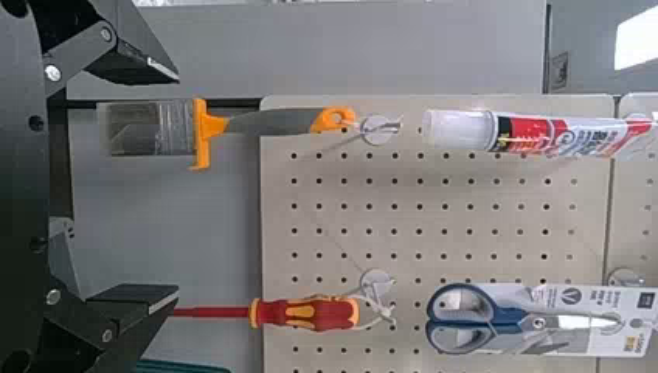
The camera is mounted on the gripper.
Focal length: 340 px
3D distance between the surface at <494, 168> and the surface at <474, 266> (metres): 0.116
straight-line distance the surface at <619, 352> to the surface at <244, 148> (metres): 0.438
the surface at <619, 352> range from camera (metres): 0.311
